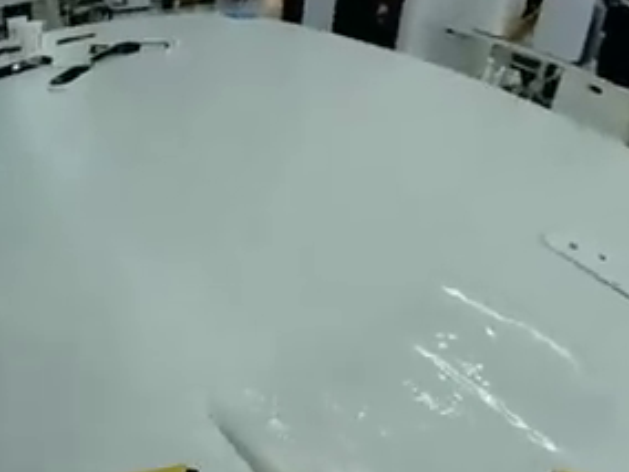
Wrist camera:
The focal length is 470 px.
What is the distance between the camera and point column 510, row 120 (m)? 0.854 meters
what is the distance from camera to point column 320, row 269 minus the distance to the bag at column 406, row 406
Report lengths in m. 0.108 meters
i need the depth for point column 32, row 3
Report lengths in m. 3.978 meters
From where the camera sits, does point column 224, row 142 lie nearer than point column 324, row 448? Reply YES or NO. NO
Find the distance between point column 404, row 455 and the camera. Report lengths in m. 0.234 meters
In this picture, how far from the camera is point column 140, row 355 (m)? 0.275 meters
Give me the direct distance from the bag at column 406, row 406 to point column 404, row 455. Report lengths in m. 0.036 meters
